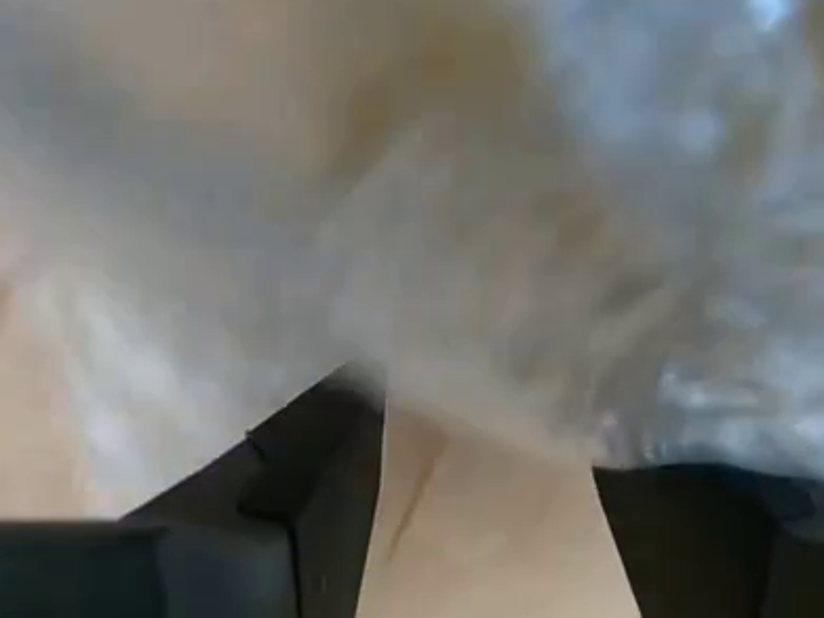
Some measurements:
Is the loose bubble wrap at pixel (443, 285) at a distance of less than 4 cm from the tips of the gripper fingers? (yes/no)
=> yes
